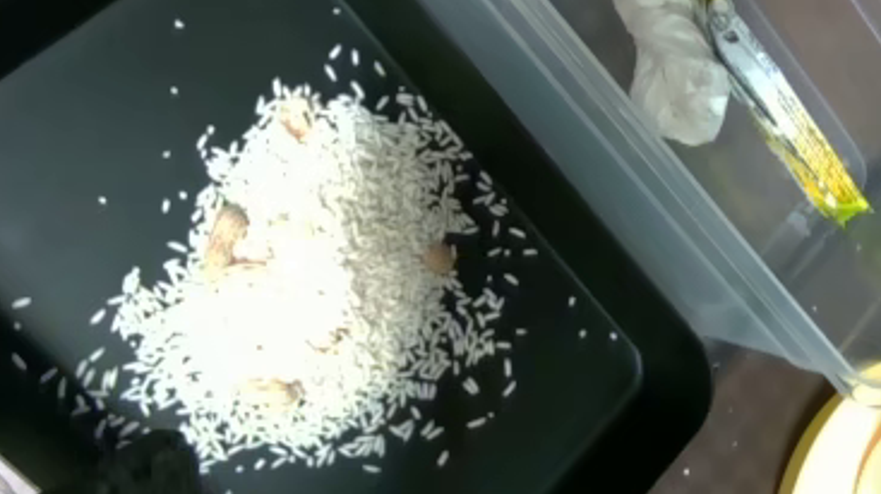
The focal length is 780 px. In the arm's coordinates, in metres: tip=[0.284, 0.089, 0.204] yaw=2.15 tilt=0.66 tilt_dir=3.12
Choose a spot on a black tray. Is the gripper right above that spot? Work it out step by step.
Black tray: at (20, 116)
Going straight down, the gripper lands at: (308, 321)
Gap right in the image ≈ -0.095 m
Gap up in the image ≈ 0.070 m
Image right, in the arm's axes = (cos(yaw), sin(yaw)) = (cos(2.15), sin(2.15)) = (-0.547, 0.837)
Image up, in the arm's axes = (-sin(yaw), cos(yaw)) = (-0.837, -0.547)
Move = gap right · image right + gap up · image up = -0.095 · (-0.547, 0.837) + 0.070 · (-0.837, -0.547) = (-0.007, -0.118) m
Goal = tip + move = (0.284, 0.089) + (-0.007, -0.118) = (0.277, -0.029) m
Distance to move = √((-0.007)² + (-0.118)²) = 0.118 m
Lined up (within 0.02 m)? 0.118 ≥ 0.02, so no
